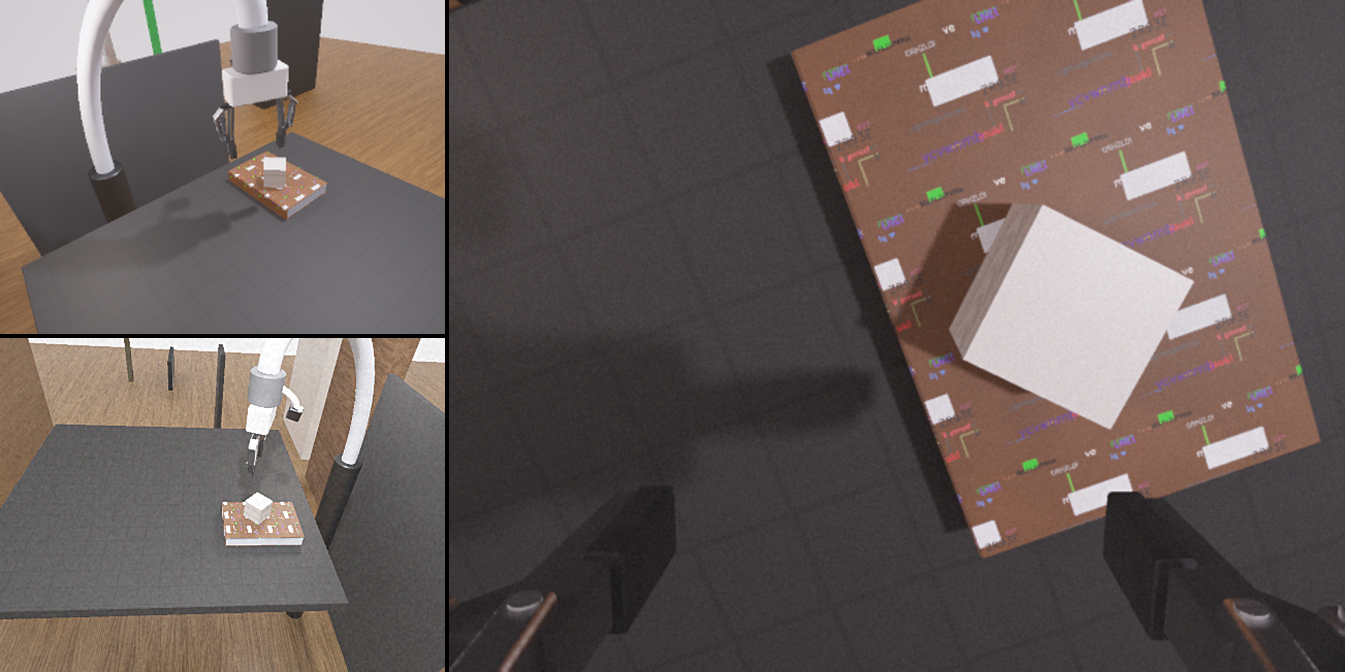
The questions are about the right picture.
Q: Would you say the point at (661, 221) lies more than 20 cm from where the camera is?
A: Yep
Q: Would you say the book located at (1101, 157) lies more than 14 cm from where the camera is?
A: Yep
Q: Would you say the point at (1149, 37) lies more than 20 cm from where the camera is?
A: Yep
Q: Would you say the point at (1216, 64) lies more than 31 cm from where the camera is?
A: Nope
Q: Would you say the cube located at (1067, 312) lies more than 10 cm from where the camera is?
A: Yep
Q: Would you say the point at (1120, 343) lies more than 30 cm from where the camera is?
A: Nope
